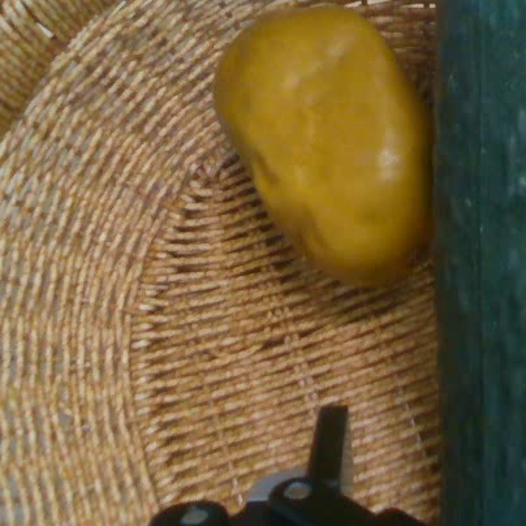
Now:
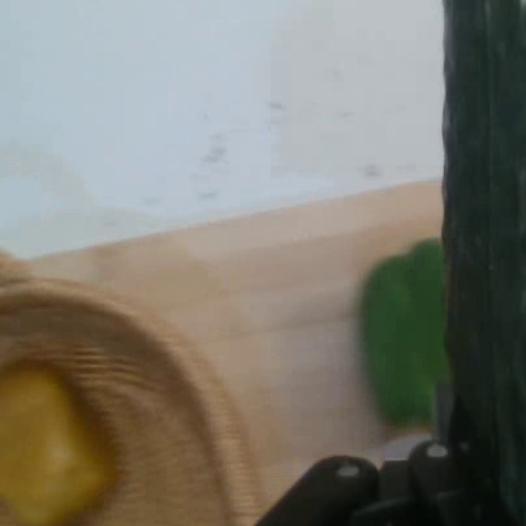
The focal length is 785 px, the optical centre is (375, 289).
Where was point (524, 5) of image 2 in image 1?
moved
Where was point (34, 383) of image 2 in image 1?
[336, 22]
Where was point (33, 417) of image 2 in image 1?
[344, 71]
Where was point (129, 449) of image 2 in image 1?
hidden
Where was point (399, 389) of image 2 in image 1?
out of view
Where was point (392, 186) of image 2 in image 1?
out of view
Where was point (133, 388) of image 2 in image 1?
hidden
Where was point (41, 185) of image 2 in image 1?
out of view
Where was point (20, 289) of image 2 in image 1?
out of view
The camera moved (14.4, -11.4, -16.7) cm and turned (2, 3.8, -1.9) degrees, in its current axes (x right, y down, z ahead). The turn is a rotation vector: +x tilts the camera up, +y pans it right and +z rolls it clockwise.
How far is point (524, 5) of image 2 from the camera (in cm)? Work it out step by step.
Same point in image 1: it moved, so can't triangulate
Depth by eye: about 13.1 cm
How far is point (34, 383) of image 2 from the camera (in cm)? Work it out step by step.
Same point in image 1: (336, 22)
Lens distortion: small
With the camera's turn undone = (336, 22) rotated by (-2, -3.8, 1.9) degrees = (293, 49)
Disparity in y = 49 - 383 = -334 px
Pixels from centre = 49 - 289 = -240 px
Depth = (focal length * move down - pixels from centre * move ahead) / disparity = (785 * (-11.4) - (-240) * (-16.7)) / (-334) = (-8949 - 4008) / (-334) = -12957 / (-334) = 38.8 cm
